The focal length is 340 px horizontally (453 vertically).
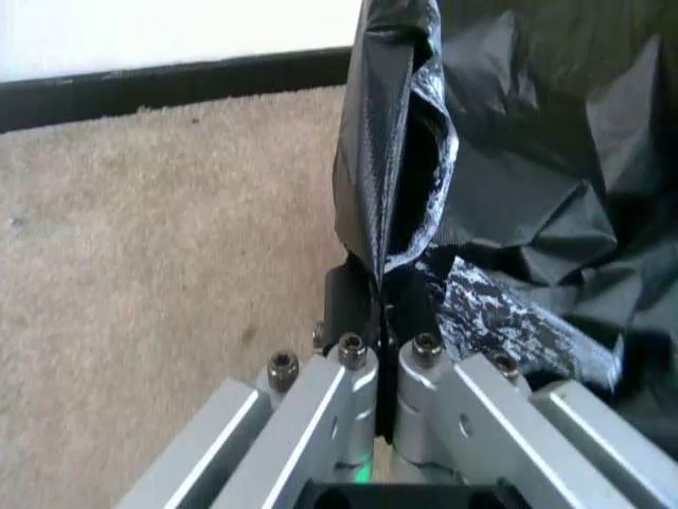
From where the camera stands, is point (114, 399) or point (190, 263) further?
point (190, 263)

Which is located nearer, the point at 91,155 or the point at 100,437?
the point at 100,437

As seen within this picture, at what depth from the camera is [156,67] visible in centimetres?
48.3

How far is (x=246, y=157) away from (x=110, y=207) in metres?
0.183

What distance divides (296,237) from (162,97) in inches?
10.28

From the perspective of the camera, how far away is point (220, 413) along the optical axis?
0.075 m

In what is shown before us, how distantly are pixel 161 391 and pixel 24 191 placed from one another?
28.4 cm

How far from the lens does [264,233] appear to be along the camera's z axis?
0.461 meters

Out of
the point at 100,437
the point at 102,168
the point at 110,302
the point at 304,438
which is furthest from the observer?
the point at 102,168

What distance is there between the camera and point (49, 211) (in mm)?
427

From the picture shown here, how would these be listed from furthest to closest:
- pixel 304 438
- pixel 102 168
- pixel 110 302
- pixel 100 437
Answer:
pixel 102 168, pixel 110 302, pixel 100 437, pixel 304 438

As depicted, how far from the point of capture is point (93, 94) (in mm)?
474

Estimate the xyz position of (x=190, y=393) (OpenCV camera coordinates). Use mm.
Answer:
(-153, 107, 355)

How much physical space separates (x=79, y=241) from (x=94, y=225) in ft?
0.071

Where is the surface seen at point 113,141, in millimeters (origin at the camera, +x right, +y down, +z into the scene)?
(-316, -121, 482)

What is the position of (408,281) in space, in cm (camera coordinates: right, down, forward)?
(2.4, 0.6, 11.7)

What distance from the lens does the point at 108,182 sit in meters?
0.456

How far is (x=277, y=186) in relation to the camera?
0.496 metres

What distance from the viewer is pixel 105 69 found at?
46.5 centimetres

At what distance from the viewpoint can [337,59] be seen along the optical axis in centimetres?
56.3

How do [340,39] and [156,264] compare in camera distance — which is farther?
[340,39]

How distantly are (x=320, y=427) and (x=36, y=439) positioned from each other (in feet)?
1.275
